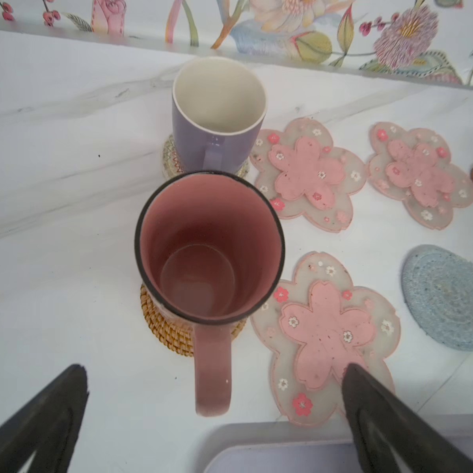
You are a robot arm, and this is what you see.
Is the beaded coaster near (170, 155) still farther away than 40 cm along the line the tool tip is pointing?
no
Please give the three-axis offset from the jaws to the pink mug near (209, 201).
0.2 cm left, 1.9 cm up, 11.9 cm forward
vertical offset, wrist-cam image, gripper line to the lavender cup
7.6 cm up
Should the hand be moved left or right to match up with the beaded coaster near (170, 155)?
left
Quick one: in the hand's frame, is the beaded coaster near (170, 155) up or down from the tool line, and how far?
2.2 cm up
